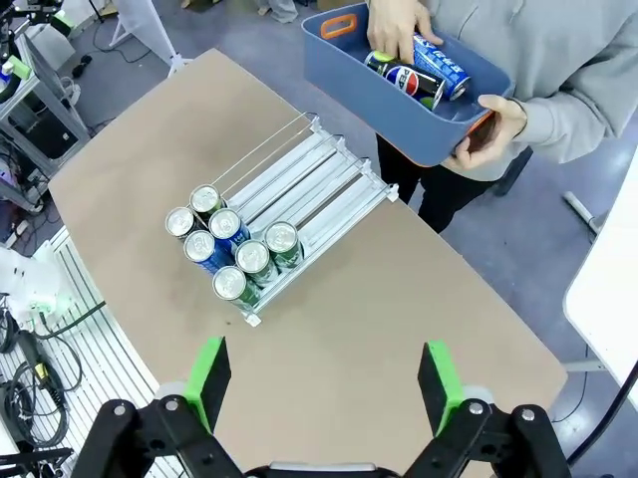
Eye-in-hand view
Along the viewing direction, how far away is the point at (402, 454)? Roughly 0.559 m from the viewpoint.
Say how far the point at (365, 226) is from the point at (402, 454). approx 0.438 m
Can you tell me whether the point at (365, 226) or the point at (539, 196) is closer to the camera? Pretty sure it's the point at (365, 226).
